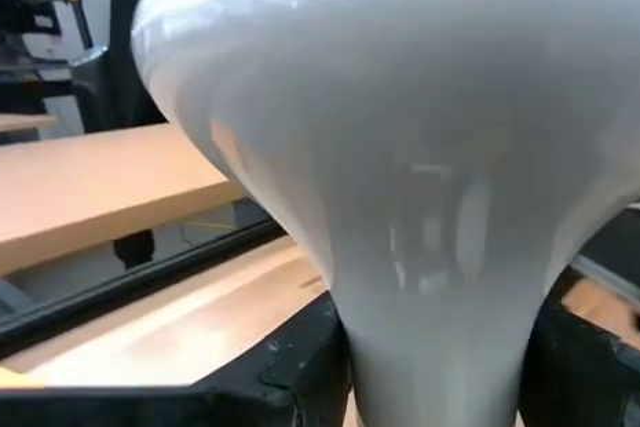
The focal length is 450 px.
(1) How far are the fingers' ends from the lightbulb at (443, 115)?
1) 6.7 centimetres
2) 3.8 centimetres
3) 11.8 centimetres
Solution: 1) 6.7 centimetres
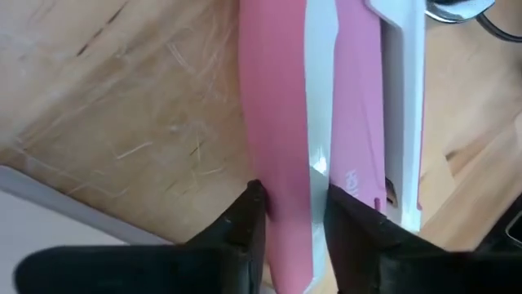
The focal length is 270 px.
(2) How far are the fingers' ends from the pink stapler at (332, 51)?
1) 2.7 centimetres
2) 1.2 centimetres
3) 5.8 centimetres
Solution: 3) 5.8 centimetres
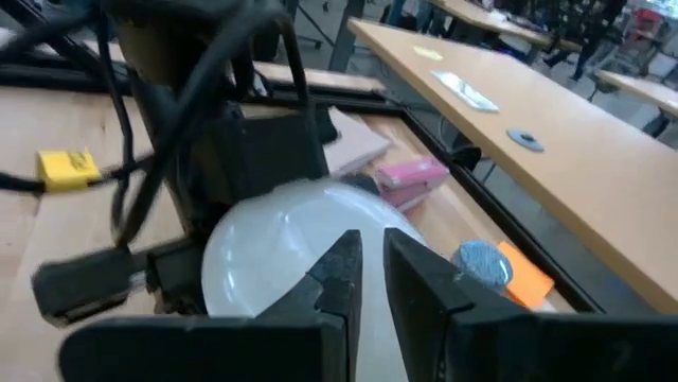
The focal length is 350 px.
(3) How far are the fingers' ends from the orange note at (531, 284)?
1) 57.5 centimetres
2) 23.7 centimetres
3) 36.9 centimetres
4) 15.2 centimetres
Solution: 3) 36.9 centimetres
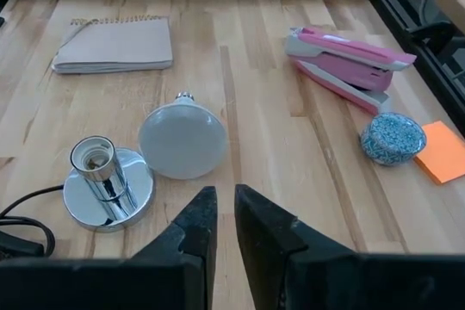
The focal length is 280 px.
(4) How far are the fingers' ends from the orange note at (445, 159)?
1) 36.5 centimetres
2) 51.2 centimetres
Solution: 1) 36.5 centimetres
